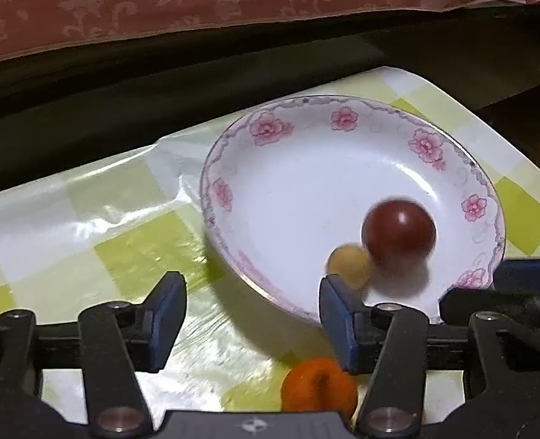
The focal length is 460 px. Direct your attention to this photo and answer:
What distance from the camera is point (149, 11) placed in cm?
26.3

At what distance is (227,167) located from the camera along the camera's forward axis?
0.894 feet

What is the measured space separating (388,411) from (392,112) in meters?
0.277

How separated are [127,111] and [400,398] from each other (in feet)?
0.890

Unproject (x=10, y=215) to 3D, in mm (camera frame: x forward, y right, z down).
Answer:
(249, -159, 1)

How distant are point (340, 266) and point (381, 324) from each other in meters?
0.129

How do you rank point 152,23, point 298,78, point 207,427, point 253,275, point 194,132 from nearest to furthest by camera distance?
point 207,427 < point 253,275 < point 152,23 < point 194,132 < point 298,78

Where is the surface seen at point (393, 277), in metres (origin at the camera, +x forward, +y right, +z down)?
(0.251, 0.070, 0.033)

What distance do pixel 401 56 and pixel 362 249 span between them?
0.252 metres

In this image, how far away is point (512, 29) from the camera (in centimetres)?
50.0

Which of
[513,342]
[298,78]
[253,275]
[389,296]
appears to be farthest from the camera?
[298,78]

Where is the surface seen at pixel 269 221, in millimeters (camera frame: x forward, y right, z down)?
(271, -1, 1)

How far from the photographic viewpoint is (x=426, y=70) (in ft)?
1.460

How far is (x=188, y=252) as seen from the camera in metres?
0.259

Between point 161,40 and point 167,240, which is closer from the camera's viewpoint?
point 167,240

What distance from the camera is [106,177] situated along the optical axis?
0.278 metres

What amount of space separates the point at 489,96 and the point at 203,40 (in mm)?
444

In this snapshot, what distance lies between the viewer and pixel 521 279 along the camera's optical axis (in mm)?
185

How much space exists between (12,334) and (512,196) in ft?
1.092

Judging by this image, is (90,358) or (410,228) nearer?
(90,358)

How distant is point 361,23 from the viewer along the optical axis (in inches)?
14.33

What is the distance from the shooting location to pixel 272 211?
0.276 metres
